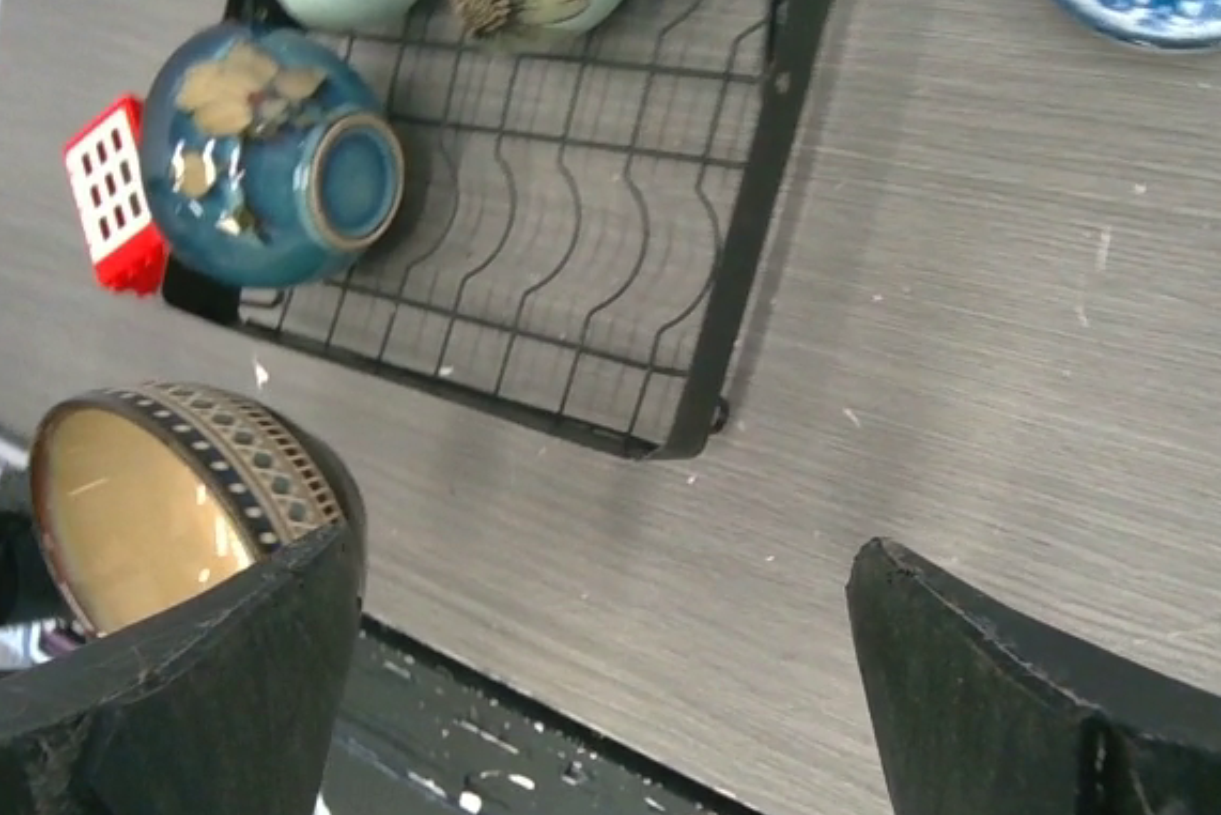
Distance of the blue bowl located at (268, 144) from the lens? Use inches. approx. 15.0 inches
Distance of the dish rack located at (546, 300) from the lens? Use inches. approx. 17.8 inches
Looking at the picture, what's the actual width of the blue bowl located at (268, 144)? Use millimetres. approx. 108 millimetres
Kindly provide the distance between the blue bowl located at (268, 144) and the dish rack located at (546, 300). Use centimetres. approx. 14.1 centimetres
